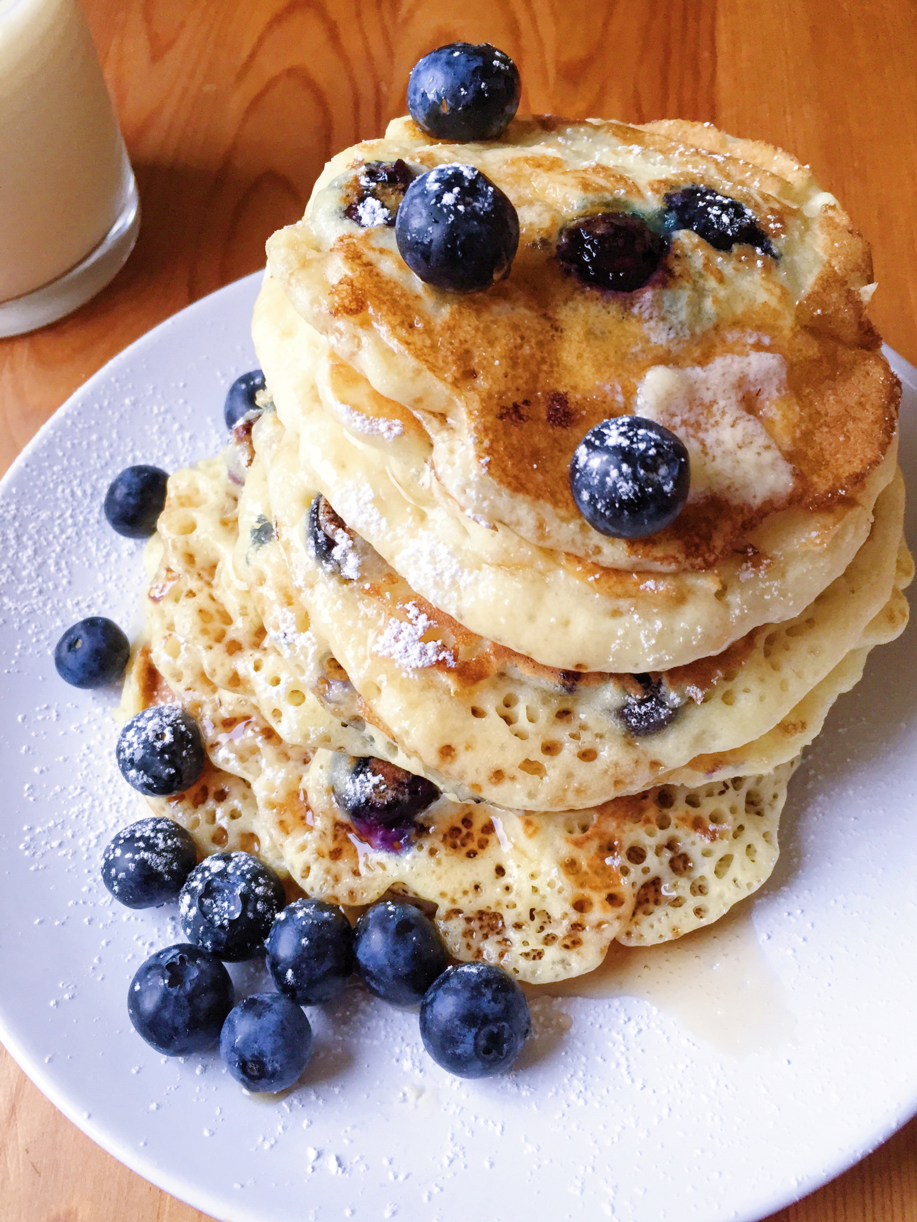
What's the spatial distance between the bottom pancake seen at x=481, y=845 and the top pancake seen at x=615, y=346, in meters? Just the number.
0.080
What is the real-world size of the top pancake seen at x=615, y=346 at its longest, in meters? Just the number.
0.085
please estimate depth for the top pancake seen at x=615, y=346
(Unit: meters) Just the number.
0.235
